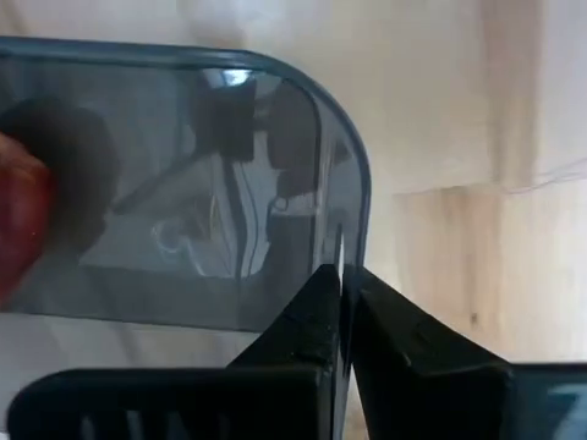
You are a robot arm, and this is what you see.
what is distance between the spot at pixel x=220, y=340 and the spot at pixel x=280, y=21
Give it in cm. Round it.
Looks like 15 centimetres.
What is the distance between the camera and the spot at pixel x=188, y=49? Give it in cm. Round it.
It's 15 centimetres away.
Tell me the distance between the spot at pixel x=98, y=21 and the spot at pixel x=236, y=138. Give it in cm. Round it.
That's roughly 7 centimetres.
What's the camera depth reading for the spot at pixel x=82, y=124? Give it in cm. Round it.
About 17 centimetres from the camera.
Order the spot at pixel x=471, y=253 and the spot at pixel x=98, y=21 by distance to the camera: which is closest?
The spot at pixel x=98, y=21 is nearer the lens.
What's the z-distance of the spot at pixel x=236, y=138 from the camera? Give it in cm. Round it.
It's about 16 centimetres away.
